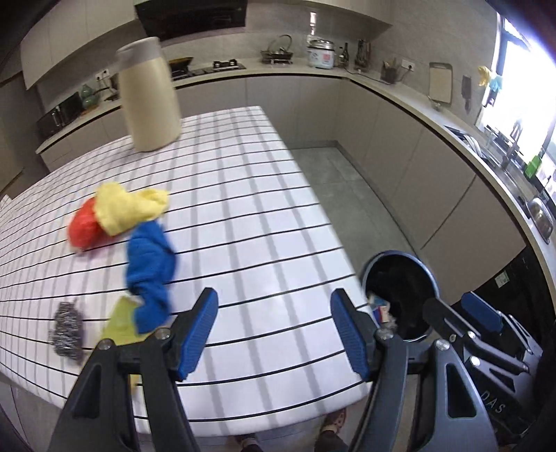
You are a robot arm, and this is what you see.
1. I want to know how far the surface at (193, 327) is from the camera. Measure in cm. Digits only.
8.3
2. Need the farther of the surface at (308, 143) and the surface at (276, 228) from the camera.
surface at (308, 143)
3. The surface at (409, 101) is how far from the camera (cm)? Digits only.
99.7
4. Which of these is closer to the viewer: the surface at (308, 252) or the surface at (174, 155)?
surface at (308, 252)
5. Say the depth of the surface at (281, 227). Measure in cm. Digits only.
27.2
